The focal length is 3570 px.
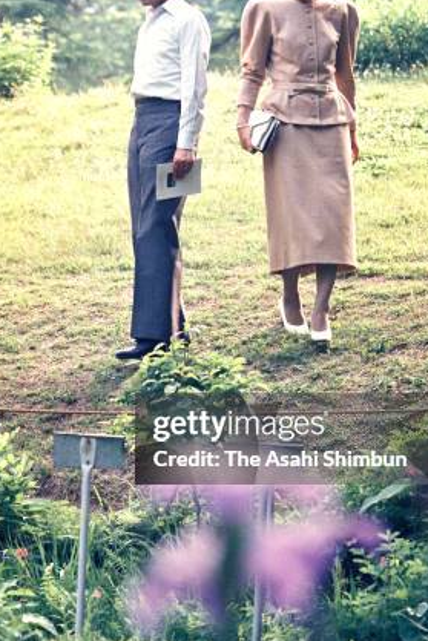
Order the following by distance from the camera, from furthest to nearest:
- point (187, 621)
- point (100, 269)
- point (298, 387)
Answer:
point (100, 269)
point (298, 387)
point (187, 621)

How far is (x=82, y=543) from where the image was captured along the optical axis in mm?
7681

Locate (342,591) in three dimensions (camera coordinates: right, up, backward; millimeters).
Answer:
(296, -623, -8214)

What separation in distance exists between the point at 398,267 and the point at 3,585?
312cm

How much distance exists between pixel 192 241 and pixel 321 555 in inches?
151

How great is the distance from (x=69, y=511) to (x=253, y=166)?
4214 mm

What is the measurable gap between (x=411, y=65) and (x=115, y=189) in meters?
1.95

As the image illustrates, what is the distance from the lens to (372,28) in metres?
15.0

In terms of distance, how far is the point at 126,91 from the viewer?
59.6 ft

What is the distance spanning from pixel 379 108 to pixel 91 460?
5733 mm

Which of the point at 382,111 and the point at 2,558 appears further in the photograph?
the point at 382,111

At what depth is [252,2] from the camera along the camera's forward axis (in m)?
10.3

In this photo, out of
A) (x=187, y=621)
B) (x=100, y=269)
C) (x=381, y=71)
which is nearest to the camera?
(x=187, y=621)

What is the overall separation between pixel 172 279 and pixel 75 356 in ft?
1.36

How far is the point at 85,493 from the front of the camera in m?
7.69

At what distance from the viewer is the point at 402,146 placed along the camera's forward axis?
12367 millimetres

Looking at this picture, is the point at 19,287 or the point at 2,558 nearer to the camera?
the point at 2,558

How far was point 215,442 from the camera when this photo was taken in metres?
8.49

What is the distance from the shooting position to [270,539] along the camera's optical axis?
8009 millimetres

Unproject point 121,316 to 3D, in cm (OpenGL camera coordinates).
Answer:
(-29, 1, -1111)

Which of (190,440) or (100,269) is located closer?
(190,440)

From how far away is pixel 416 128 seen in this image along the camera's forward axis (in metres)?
12.8

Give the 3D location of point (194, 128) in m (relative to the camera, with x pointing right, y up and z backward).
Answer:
(-0.06, 0.55, -10.14)
